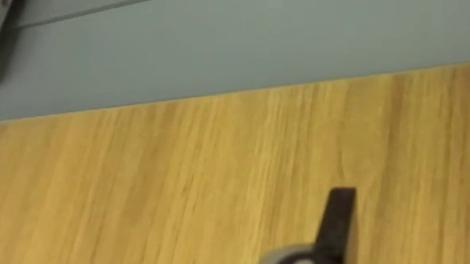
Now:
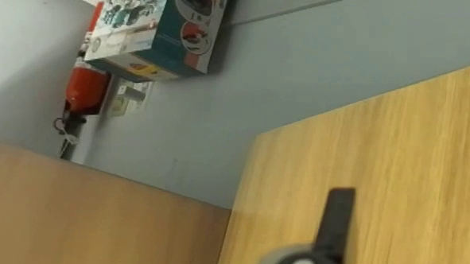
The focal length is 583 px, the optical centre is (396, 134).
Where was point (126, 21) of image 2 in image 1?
out of view
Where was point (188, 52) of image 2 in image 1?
out of view
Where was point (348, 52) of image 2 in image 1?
[152, 56]
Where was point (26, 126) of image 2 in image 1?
out of view
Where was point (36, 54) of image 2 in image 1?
out of view
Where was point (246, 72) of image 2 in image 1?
[33, 81]
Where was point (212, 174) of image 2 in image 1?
out of view
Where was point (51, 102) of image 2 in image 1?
out of view
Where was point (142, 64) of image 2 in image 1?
out of view
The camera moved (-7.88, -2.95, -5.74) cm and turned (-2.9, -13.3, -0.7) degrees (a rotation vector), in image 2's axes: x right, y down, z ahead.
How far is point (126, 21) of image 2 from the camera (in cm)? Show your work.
Same point in image 1: out of view, so can't triangulate
Estimated depth ≈ 125.8 cm
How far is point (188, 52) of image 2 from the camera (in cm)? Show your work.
Same point in image 1: out of view, so can't triangulate
Estimated depth ≈ 121.8 cm
